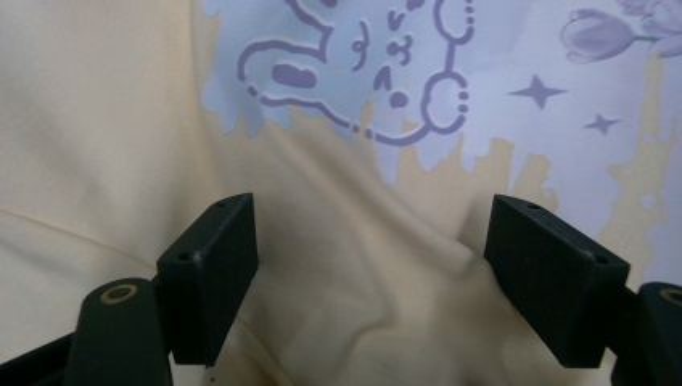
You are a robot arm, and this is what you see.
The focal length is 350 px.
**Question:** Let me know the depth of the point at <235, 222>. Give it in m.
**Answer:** 0.078 m.

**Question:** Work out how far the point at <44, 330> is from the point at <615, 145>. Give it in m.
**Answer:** 0.172 m.

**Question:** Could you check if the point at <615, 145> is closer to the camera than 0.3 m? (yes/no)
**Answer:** Yes.

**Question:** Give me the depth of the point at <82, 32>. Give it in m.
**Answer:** 0.117 m.

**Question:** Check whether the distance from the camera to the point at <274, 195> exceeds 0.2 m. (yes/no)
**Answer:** No.

